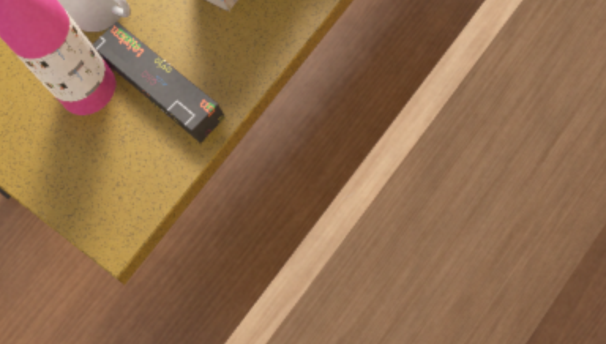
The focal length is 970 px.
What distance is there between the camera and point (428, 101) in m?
0.611

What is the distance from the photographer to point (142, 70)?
47.27 inches

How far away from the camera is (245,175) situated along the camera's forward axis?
199.5 cm

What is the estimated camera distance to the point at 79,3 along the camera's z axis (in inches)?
48.04

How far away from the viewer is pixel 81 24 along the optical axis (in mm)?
1271

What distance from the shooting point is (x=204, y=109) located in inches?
45.81

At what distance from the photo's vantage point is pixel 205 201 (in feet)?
6.527

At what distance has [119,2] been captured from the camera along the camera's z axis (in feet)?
3.977
